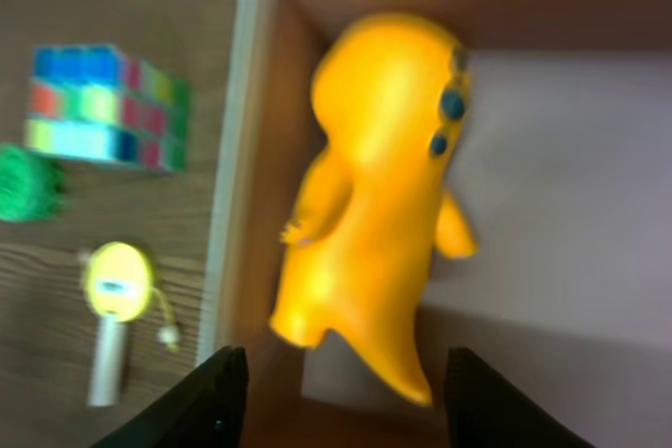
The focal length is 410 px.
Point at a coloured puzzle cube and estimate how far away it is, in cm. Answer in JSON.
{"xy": [108, 113], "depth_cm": 20.2}
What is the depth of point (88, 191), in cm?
28.0
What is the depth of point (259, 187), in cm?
15.7
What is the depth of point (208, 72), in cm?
25.0
